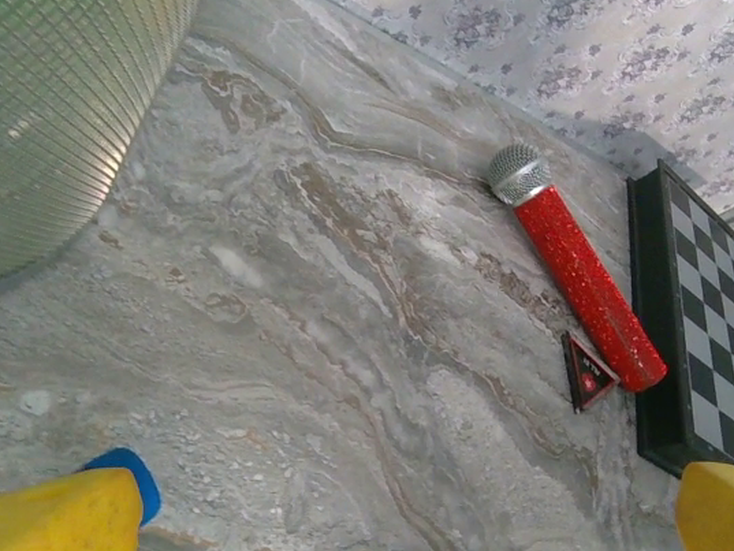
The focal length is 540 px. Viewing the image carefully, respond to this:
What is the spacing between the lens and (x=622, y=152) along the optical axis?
65.4cm

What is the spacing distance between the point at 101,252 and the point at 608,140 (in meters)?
0.582

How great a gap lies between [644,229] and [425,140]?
0.288 metres

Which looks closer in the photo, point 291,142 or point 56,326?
point 56,326

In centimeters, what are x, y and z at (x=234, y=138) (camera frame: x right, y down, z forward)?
(-8.0, -8.3, 33.4)

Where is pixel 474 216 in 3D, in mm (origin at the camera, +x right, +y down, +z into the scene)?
(88, -48, 436)

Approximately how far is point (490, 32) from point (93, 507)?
20.65 inches

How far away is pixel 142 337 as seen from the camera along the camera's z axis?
25.6cm

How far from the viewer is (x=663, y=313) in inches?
19.01

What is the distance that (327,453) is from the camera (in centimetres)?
28.0

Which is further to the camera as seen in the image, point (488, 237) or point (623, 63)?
point (623, 63)

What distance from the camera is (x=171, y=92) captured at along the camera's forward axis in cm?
32.4

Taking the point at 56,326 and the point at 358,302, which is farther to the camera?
the point at 358,302

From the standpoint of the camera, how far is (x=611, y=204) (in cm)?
58.5

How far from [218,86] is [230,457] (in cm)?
22.6

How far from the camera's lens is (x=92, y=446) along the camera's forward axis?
0.740 ft

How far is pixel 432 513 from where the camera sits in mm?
298

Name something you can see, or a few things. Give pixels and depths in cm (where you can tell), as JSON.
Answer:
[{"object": "blue cap", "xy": [149, 491]}, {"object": "microphone", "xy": [582, 287], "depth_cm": 43.1}]
